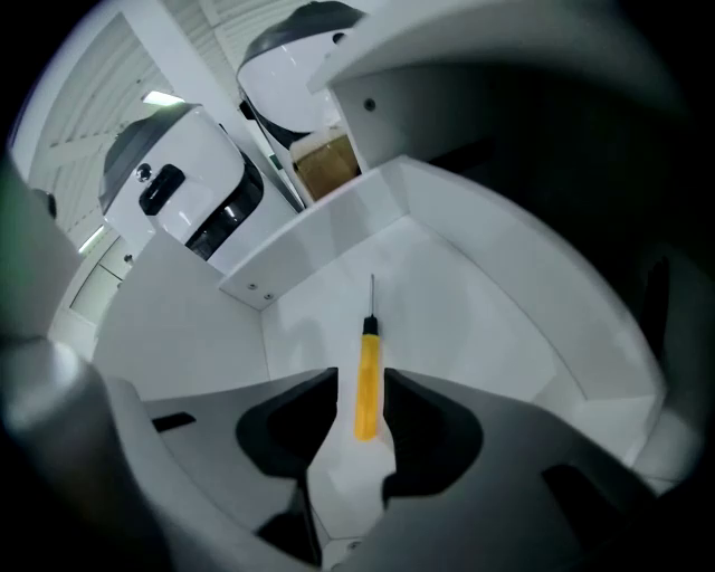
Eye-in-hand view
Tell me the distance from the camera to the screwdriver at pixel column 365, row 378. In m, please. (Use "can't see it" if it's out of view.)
It's about 0.134 meters away.

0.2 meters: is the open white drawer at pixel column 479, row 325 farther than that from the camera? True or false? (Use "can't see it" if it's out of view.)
false

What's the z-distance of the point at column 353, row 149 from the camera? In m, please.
Estimated at 0.183 meters.

